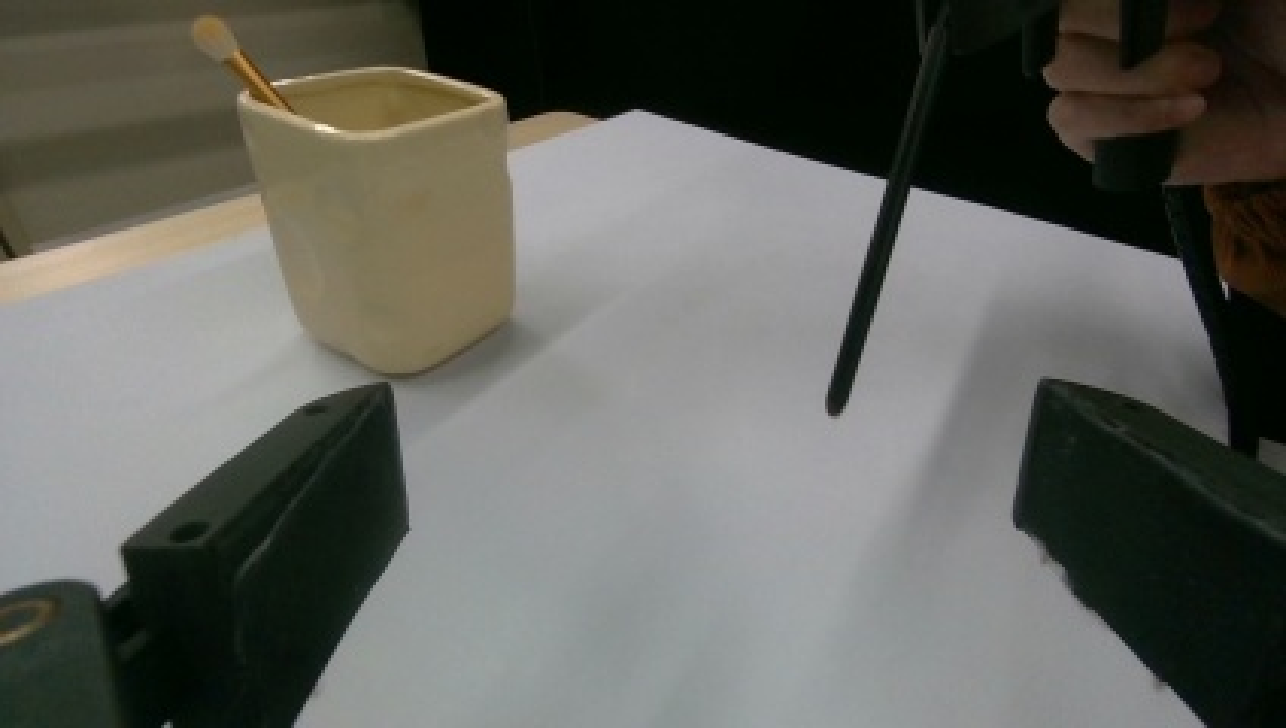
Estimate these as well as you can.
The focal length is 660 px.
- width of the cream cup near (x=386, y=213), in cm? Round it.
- I'd say 10 cm.
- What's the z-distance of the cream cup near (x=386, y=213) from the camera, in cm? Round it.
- Depth: 24 cm.
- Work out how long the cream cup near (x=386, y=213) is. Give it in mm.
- 138 mm.
